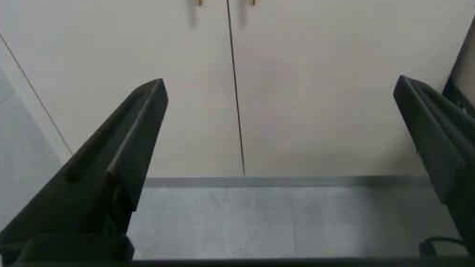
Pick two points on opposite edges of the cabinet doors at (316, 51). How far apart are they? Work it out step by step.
Actual size ≈ 40.2 cm
Endpoints: (234, 51), (458, 51)
Apparent size = 458 − 234 = 224 px
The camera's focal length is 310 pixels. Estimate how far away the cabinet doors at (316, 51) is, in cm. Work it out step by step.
Distance from the camera = focal length × actual size ÷ apparent size = 310 × 40.2 ÷ 224 = 55.6 cm
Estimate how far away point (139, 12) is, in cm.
49.5
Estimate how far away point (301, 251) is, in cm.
72.0
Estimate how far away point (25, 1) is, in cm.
48.2
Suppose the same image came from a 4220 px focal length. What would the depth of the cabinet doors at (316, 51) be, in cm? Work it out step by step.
Distance from the camera = focal length × actual size ÷ apparent size = 4220 × 40.2 ÷ 224 = 757.3 cm
